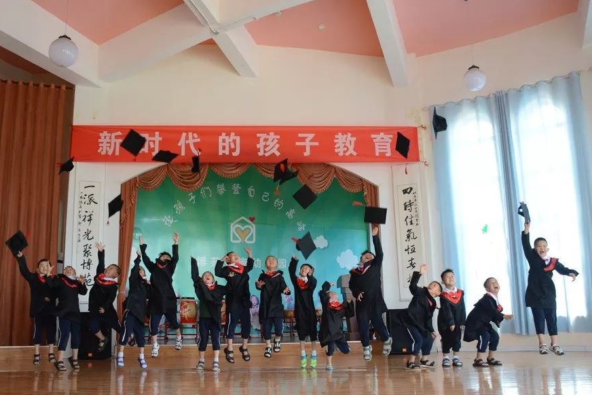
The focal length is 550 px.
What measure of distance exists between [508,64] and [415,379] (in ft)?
16.4

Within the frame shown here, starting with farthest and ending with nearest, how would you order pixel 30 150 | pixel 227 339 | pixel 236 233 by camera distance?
pixel 236 233
pixel 30 150
pixel 227 339

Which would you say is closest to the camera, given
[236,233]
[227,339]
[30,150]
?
[227,339]

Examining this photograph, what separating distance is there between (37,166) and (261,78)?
345cm

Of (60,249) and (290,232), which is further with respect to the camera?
(290,232)

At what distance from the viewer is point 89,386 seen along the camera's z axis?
14.3 feet

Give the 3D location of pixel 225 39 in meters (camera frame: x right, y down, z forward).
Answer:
(-0.92, -2.06, 7.24)

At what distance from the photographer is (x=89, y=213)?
24.8 feet

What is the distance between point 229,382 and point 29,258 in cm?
426

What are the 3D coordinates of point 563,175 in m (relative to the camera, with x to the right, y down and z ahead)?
(3.34, -0.28, 7.07)

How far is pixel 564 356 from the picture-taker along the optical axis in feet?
20.0

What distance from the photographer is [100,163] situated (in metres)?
7.75

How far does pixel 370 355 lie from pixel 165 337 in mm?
3781

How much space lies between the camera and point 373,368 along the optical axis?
5600 mm

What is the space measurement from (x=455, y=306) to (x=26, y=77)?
7.45 m

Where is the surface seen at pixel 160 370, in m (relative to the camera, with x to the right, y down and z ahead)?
(-1.37, 1.75, 5.55)

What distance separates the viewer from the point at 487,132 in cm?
776

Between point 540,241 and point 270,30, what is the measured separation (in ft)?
14.8

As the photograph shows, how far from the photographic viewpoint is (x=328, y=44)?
27.0 ft

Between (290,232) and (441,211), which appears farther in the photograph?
(290,232)

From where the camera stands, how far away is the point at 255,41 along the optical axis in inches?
323

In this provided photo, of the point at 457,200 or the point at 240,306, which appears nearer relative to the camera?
the point at 240,306

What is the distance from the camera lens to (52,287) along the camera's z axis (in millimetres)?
5983
